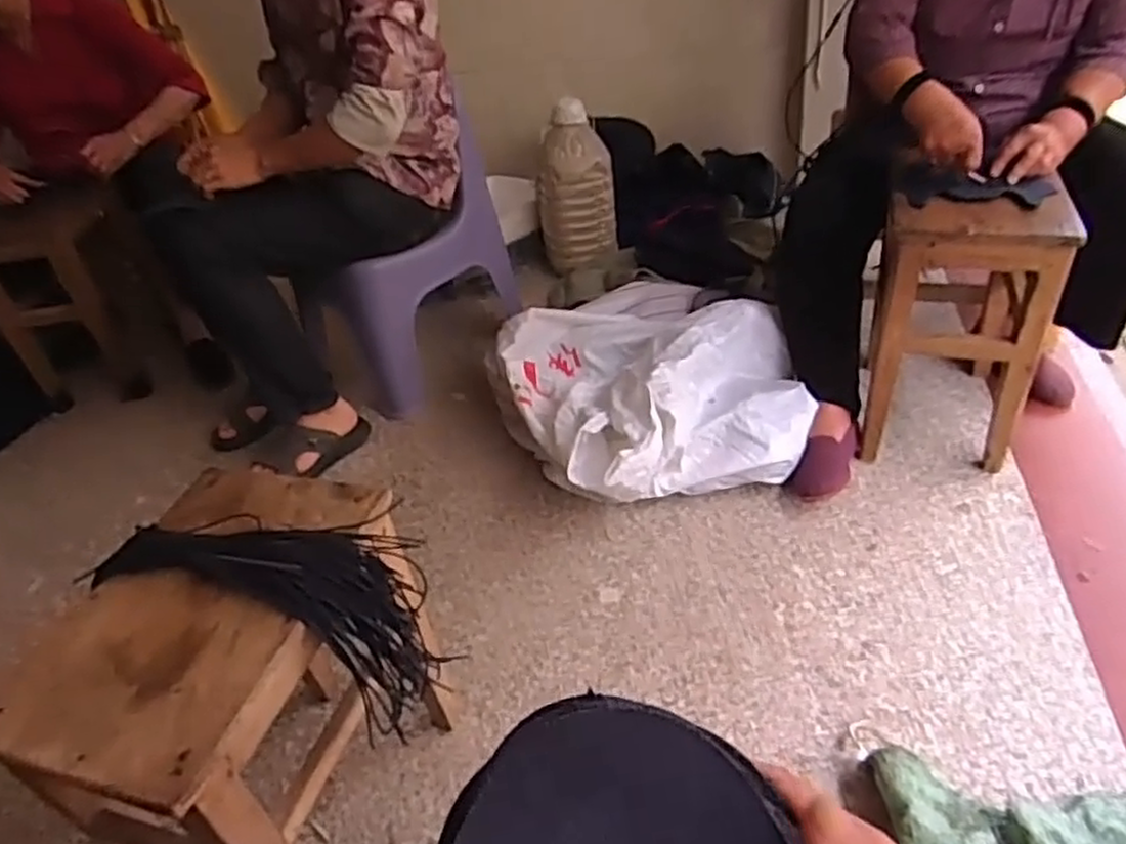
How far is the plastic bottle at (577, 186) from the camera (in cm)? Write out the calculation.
Edges: (568, 97), (580, 268)
True size ≈ 41.0 cm
Size in pixels = sqrt((580 - 568)^2 + (268 - 97)^2) = 171 px
Focal length ≈ 770 px
Distance = focal length * true size / size in pixels = 770 * 41.0 / 171 = 184.6 cm
